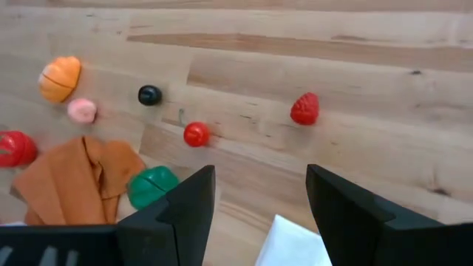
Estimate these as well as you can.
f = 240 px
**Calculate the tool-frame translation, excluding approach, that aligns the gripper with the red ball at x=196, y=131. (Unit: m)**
left by 0.055 m, down by 0.025 m

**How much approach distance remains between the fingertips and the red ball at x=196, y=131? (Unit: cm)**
12.5 cm

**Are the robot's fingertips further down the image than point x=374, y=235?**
no

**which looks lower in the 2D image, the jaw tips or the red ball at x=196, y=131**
the jaw tips

